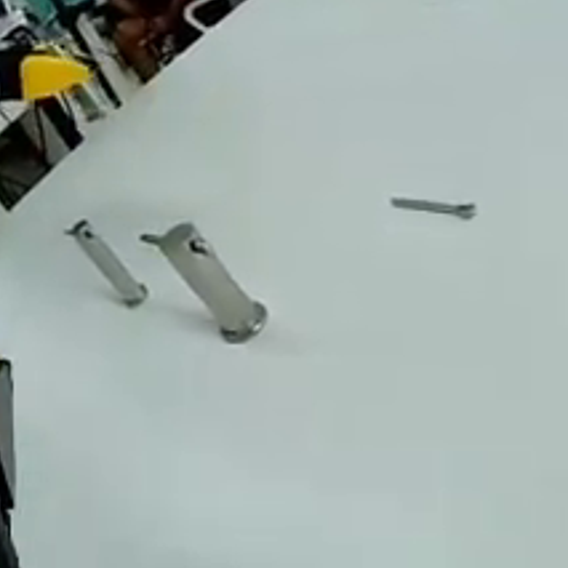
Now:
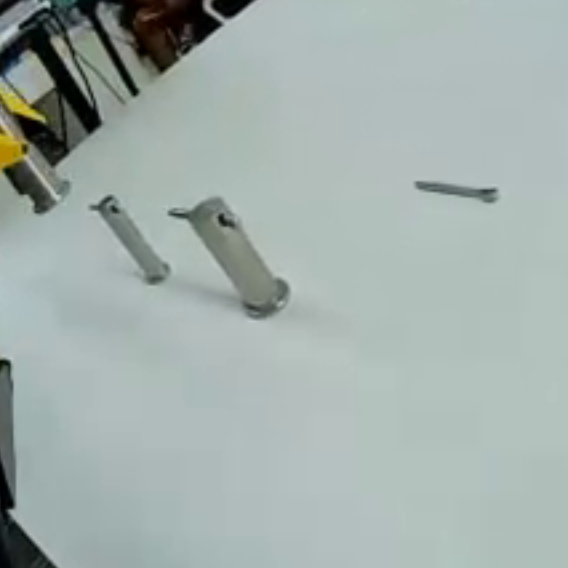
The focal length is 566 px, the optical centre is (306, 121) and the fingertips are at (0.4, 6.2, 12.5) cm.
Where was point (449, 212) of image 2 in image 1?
[427, 228]
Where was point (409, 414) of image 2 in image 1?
[390, 438]
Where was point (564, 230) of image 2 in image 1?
[544, 243]
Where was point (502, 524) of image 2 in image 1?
[489, 543]
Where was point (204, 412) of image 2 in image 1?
[184, 437]
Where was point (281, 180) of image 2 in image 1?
[259, 194]
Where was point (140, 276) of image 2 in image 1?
[117, 299]
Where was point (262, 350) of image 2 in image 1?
[242, 372]
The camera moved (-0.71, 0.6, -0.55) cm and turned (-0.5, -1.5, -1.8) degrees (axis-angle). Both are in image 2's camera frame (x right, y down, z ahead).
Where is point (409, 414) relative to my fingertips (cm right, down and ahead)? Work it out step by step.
In image 1: (390, 438)
Lens distortion: too large to triangulate
Depth ≈ 19.0 cm
Right of the camera ≈ 3.9 cm
Down from the camera ≈ 11.1 cm
Offset = (right, down, depth) - fingertips = (3.9, 11.1, 19.0) - (0.4, 6.2, 12.5) = (3.5, 4.9, 6.5) cm
Between the fingers? no
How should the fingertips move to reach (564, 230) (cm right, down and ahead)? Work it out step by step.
In image 1: (544, 243)
Lens distortion: large, but it mostly cancels out here
With the camera's turn undone = (544, 243) rotated by (0.5, 1.5, 1.8) degrees = (557, 247)
Parallax in y = 247 - 230 = 17 px
Pixels from centre = 247 - 121 = 126 px
Depth = (focal length * move down - pixels from centre * move ahead) / parallax = (566 * 0.6 - 126 * (-0.55)) / 17 = (339.6 - (-69.3)) / 17 = 408.9 / 17 = 24.1 cm
Right of the camera ≈ 12.0 cm
Down from the camera ≈ 5.1 cm
Offset = (right, down, depth) - fingertips = (12.0, 5.1, 24.1) - (0.4, 6.2, 12.5) = (11.6, -1.1, 11.6) cm
Between the fingers? no
